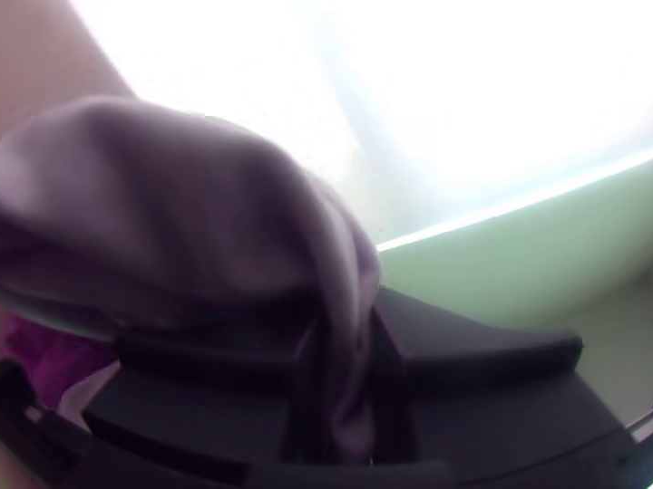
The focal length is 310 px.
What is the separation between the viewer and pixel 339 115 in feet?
1.359

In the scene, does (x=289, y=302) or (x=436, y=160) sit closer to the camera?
(x=289, y=302)

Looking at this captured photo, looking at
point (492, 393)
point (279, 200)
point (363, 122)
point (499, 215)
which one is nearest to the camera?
point (492, 393)

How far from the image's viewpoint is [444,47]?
319 mm

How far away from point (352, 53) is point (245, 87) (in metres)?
0.152

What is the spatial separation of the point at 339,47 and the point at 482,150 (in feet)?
0.928

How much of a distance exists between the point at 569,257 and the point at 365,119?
2.359ft

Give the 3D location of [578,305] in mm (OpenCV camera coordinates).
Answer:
(1027, 295, 965)

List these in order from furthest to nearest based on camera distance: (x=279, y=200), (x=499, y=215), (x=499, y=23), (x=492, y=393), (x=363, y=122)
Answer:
(x=499, y=215)
(x=363, y=122)
(x=499, y=23)
(x=279, y=200)
(x=492, y=393)

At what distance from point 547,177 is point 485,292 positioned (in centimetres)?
40.5

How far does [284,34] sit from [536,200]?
55.4cm

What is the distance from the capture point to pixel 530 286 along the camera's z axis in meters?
0.788

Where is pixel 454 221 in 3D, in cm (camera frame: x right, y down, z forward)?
(25.5, -4.2, 58.3)

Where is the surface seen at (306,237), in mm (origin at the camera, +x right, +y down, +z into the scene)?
(-5, -2, 79)

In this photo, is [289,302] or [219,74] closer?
[289,302]

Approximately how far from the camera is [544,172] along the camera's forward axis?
473mm

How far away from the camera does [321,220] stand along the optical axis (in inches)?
3.10

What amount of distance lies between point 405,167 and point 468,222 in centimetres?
19.6

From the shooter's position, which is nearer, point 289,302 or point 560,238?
point 289,302

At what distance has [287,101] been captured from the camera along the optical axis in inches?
15.64

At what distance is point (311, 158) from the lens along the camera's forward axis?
0.474m

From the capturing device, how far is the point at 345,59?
1.137 ft

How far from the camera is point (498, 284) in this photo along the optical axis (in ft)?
2.494
